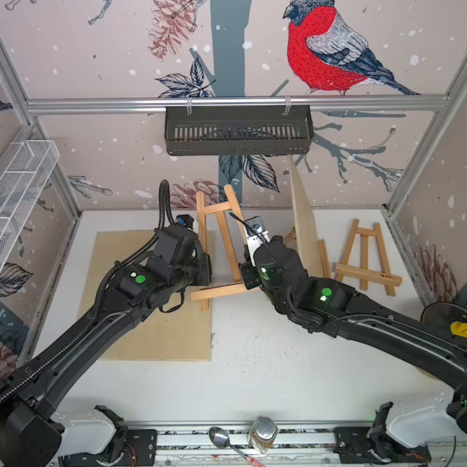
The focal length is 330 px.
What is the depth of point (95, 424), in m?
0.587
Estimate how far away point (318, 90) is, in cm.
94.5
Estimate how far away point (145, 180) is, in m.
1.171
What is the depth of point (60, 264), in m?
1.146
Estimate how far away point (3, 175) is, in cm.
81.6
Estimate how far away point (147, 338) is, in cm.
90.4
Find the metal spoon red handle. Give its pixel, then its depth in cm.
(219, 438), 76.0 cm
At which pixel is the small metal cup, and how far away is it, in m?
(263, 433), 0.670 m
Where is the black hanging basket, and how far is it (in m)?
(195, 130), 1.078 m
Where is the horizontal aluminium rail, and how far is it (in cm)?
(287, 106), 91.6 cm
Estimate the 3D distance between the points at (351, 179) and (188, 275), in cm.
82.3
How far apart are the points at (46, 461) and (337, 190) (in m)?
1.130
